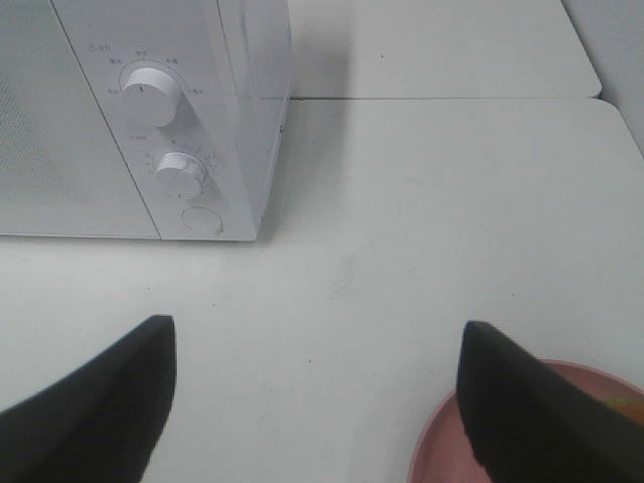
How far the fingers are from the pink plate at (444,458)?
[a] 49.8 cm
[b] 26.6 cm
b
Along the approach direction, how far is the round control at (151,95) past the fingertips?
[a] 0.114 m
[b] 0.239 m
b
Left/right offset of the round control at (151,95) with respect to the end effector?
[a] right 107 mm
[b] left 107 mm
b
